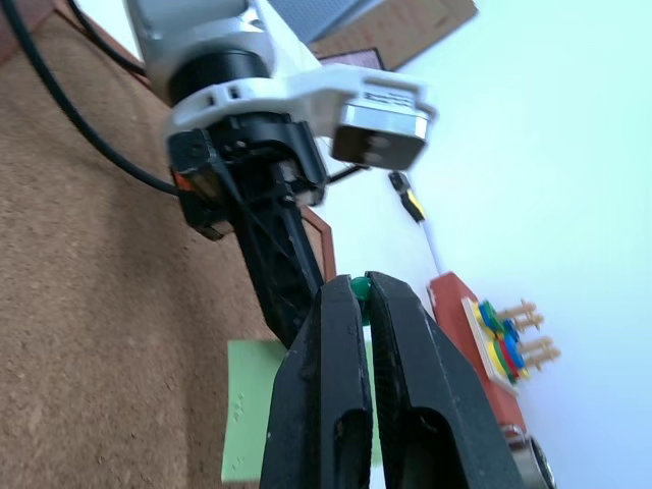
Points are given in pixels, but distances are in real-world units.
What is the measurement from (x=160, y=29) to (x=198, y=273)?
125 mm

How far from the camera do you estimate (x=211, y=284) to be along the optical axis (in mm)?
236

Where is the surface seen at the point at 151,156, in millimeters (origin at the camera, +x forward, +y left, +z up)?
(246, 104, 55)

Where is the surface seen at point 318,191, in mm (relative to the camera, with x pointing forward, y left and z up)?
(172, 1, 23)

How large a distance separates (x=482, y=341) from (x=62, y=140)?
0.56 meters

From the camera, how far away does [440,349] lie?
0.07m

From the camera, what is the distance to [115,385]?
0.537 ft

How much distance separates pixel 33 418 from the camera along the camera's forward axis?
13.6cm

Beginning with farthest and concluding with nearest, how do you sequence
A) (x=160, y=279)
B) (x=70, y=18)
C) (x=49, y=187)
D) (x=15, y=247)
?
(x=70, y=18) → (x=160, y=279) → (x=49, y=187) → (x=15, y=247)

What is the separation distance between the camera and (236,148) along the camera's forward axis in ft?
0.52

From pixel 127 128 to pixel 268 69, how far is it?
0.11 m

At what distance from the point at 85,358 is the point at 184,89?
120 millimetres

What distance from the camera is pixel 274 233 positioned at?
164 millimetres

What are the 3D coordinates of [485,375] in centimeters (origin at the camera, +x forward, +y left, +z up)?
(55.4, -22.8, -18.1)

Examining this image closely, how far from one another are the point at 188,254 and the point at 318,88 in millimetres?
124

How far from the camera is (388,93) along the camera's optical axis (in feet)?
0.54

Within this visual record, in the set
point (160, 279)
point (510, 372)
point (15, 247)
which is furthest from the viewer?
point (510, 372)

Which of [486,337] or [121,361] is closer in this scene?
[121,361]

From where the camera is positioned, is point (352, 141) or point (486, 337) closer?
point (352, 141)

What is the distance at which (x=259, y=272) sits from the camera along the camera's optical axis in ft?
0.55

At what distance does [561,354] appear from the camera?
24.34 inches

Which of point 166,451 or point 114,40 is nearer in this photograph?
point 166,451
